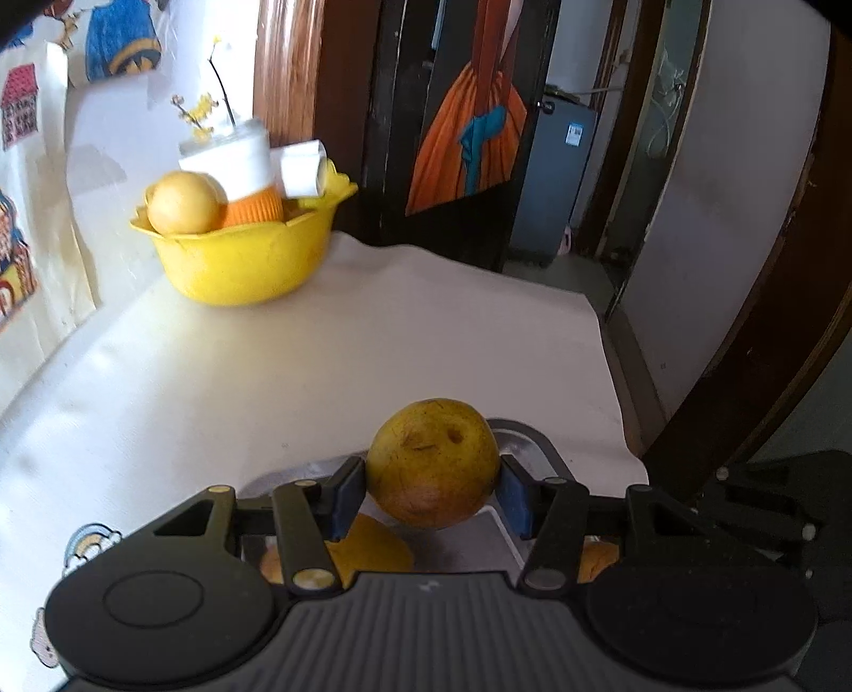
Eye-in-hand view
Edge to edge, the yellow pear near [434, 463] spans 51 millimetres.
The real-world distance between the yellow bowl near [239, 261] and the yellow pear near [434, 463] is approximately 233 millimetres.
